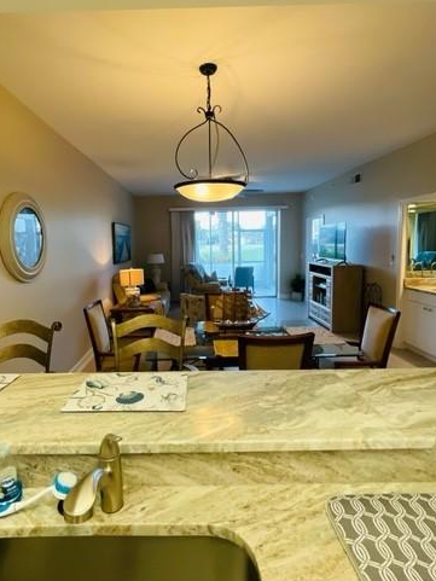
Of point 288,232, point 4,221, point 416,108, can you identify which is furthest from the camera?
point 288,232

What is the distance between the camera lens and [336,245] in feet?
22.2

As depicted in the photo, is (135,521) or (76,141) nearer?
(135,521)

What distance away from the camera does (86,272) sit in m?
4.52

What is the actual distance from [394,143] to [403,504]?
4.53 metres

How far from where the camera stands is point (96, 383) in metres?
1.21

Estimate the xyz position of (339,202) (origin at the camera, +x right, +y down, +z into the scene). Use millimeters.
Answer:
(2195, -1623, 6715)

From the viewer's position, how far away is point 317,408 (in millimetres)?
1063

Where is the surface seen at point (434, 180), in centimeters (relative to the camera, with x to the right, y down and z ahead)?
(234, -121, 411)

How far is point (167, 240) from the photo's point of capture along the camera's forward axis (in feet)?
29.6

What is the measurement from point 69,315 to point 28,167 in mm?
1650

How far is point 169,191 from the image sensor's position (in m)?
8.15

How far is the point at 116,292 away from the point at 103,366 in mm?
3134

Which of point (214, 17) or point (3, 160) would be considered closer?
point (214, 17)

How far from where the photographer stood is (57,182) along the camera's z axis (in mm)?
3528

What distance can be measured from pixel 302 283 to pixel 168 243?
347 centimetres

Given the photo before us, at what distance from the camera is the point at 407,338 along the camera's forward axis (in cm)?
491

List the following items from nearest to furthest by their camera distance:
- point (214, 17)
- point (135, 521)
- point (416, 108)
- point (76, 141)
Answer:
point (135, 521) < point (214, 17) < point (416, 108) < point (76, 141)

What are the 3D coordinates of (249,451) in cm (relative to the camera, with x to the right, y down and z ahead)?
(7, 39, 90)

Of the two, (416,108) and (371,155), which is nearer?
(416,108)

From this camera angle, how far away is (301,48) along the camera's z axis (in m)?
2.16

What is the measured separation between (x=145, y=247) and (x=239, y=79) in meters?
6.76

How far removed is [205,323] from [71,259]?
1.68 meters
